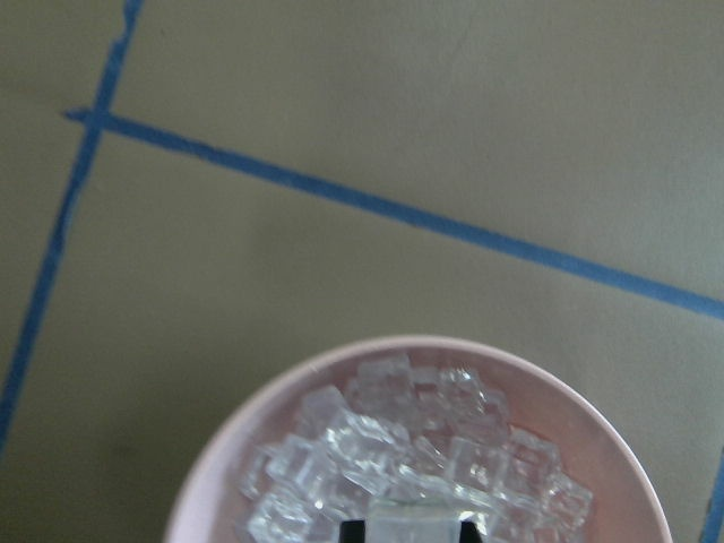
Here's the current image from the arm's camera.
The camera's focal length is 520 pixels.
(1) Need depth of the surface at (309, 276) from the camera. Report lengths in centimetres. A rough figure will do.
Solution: The camera is 30 centimetres from the surface at (309, 276).
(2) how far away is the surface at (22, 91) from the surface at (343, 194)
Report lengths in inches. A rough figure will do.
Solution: Close to 8 inches.
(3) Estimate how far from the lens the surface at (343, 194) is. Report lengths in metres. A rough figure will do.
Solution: Its depth is about 0.30 metres.
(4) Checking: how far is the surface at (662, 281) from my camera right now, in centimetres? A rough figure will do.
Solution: 31 centimetres.
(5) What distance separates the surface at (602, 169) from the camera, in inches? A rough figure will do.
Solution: The surface at (602, 169) sits about 12 inches away.
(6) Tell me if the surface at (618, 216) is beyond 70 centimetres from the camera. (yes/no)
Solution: No.
